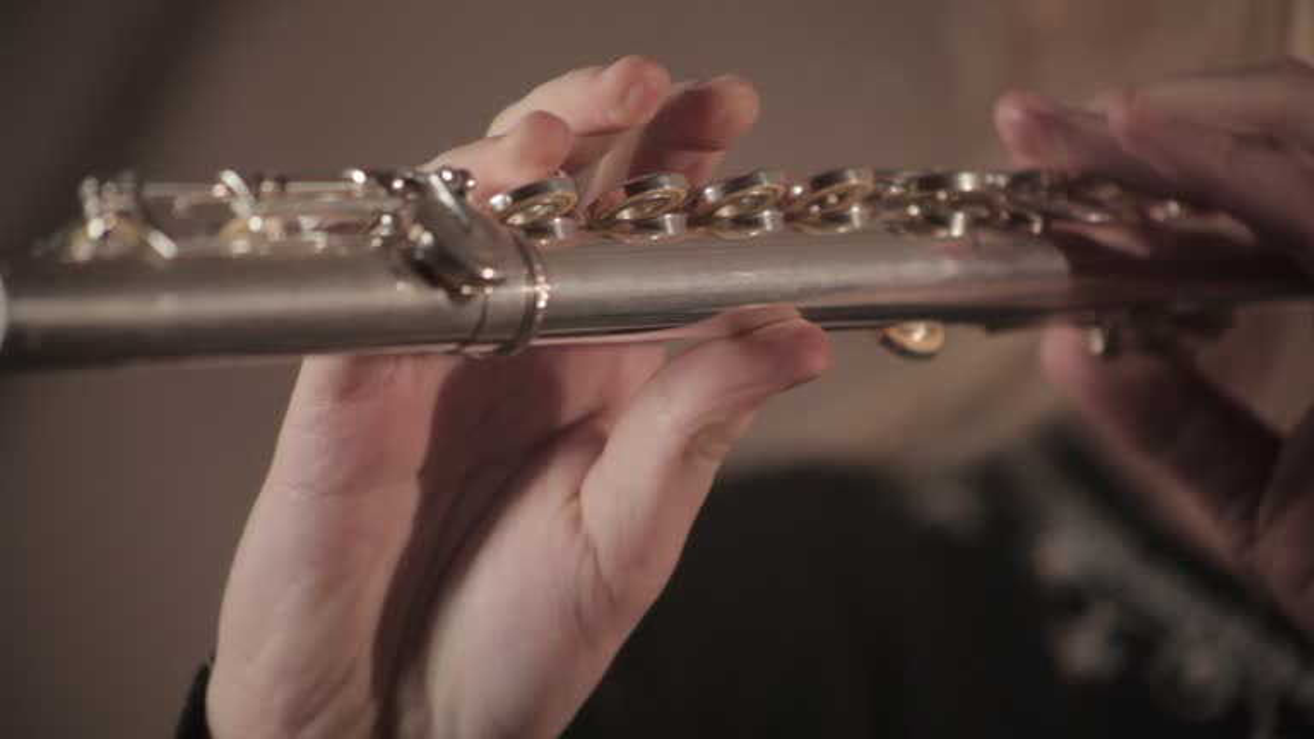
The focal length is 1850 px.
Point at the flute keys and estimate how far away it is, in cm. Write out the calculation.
Position in the image: (640, 201)
Opposite edges: (589, 216), (688, 185)
Span in pixels = √((688 − 589)² + (216 − 185)²) = 104 px
Physical span ≈ 1.7 cm
Distance = focal length × physical span / span in pixels = 1850 × 1.7 / 104 = 30.2 cm
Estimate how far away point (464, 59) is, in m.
0.392
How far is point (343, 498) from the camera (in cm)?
33.0
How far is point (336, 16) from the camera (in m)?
0.393
